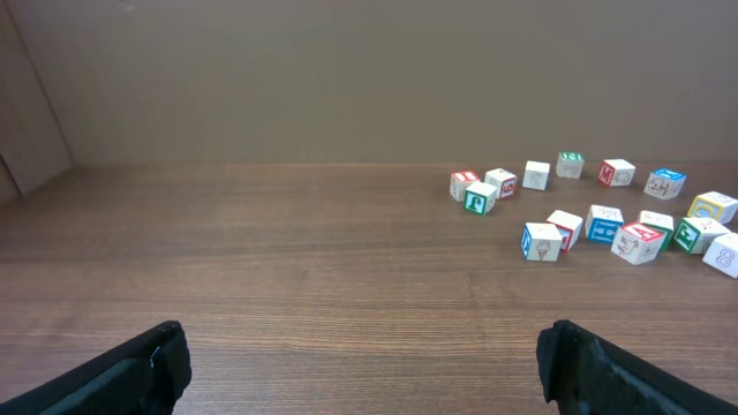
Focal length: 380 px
Input: Exercise: find the lateral displacement from the fingertips to the bird cube @ column 542, row 236. (in m) Answer in JSON. Use signs: + is left.
Output: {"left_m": -0.175}
Input: Tell me the along-axis distance from the gripper's tips to the bird cube @ column 542, row 236. (in m) Answer in JSON.
Output: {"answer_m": 0.256}
